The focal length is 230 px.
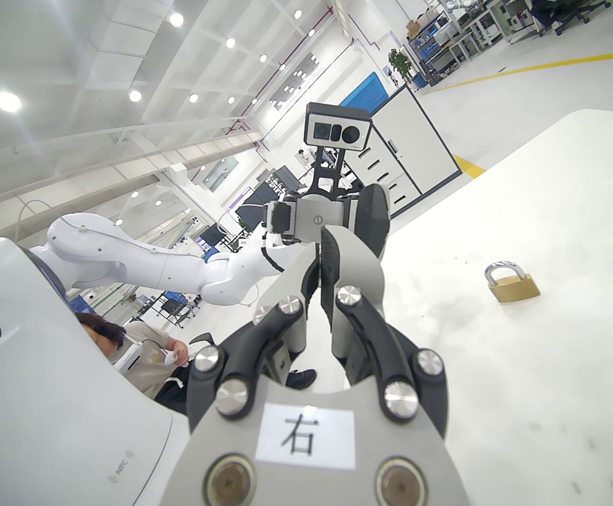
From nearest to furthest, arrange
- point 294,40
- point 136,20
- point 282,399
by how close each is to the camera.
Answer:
point 282,399 → point 136,20 → point 294,40

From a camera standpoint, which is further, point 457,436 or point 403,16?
point 403,16

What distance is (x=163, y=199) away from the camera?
535.1 cm

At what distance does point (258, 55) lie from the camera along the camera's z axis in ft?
16.13

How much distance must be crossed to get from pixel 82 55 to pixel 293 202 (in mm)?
3883

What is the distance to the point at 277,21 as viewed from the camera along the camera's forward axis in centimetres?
441.9

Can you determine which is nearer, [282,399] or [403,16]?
[282,399]

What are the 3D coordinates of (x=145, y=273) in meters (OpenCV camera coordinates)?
(-0.326, 0.067, 0.465)

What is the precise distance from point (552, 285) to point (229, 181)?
5.91 meters

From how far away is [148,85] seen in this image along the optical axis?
11.268ft

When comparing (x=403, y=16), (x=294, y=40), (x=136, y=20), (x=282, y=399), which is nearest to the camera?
(x=282, y=399)

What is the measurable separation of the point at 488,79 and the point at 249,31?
4.16m

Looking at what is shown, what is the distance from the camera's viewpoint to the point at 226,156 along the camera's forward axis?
5.72m

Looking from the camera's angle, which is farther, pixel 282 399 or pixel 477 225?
pixel 477 225

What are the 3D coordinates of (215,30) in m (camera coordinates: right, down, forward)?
(-1.437, -3.431, 3.575)

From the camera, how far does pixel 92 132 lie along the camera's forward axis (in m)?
3.07

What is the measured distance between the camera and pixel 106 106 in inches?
123.00

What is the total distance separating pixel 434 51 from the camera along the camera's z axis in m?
4.35

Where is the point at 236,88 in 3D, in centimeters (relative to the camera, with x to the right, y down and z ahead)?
(-155.5, -353.8, 524.5)

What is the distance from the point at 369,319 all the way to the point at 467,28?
20.547 ft

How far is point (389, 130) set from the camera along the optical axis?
1859mm

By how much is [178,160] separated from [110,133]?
4.398 feet

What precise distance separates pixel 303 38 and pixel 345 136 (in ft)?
22.87
